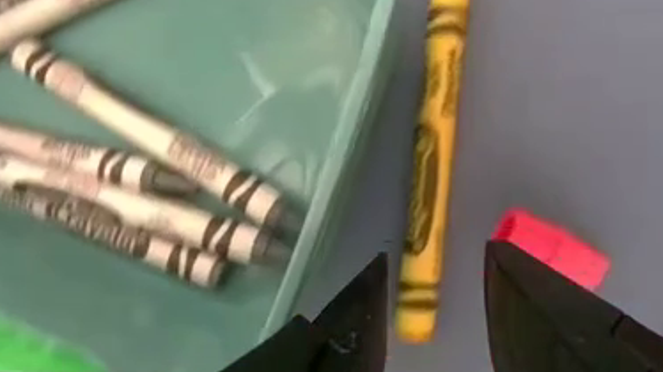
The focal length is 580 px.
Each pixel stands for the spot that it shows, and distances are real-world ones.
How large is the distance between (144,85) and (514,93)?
0.090 metres

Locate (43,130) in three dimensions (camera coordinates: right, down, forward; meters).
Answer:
(-0.073, -0.014, 0.151)

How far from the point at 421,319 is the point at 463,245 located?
0.019 metres

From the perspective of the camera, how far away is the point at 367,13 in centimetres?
12.9

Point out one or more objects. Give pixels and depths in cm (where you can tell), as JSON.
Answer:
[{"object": "yellow crayon", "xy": [429, 155], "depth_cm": 12.5}, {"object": "green bin", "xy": [373, 59]}, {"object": "pink crayon stub", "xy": [550, 248]}]

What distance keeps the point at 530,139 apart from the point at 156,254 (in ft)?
0.297

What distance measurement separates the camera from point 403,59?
0.431ft

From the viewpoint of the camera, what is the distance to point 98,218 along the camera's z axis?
0.141m

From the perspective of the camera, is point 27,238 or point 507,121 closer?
point 507,121

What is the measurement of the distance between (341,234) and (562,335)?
73mm

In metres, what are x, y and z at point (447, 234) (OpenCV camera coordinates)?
(0.027, 0.011, 0.131)

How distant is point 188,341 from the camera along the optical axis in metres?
0.145

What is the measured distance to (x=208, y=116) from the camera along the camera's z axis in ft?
0.463

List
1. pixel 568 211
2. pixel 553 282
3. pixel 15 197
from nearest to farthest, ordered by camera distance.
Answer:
pixel 553 282 → pixel 568 211 → pixel 15 197

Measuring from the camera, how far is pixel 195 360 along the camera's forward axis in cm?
14.5

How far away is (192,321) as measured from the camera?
14.5cm

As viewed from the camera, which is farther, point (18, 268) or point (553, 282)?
point (18, 268)

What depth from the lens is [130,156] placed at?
14.2 centimetres
